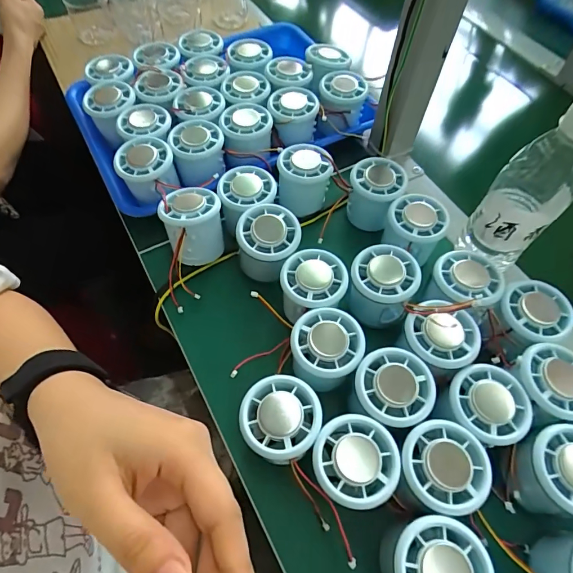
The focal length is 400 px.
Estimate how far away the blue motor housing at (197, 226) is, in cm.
38.4
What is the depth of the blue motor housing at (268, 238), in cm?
36.8
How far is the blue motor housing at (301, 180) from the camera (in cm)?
42.2
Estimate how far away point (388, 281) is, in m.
0.33
